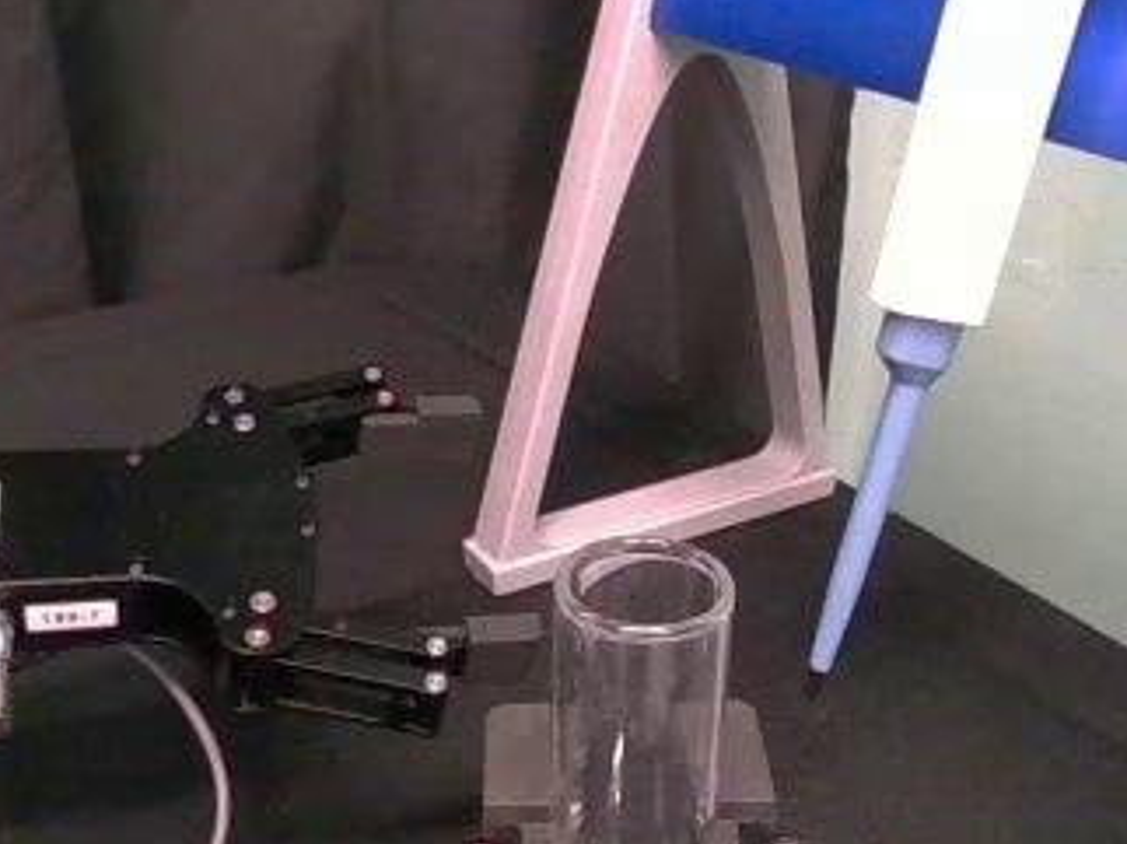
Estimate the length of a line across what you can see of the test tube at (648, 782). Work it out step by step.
Real span ≈ 1.6 cm
Endpoints: (558, 782), (715, 782)
Span in the image = 715 - 558 = 157 px
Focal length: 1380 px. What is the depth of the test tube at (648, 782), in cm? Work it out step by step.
Depth = focal length * real span / span in the image = 1380 * 1.6 / 157 = 14.1 cm
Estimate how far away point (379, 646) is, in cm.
33.4
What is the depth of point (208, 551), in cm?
33.7
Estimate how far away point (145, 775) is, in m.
0.43
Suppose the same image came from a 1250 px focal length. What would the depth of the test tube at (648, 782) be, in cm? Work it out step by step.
Depth = focal length * real span / span in the image = 1250 * 1.6 / 157 = 12.7 cm
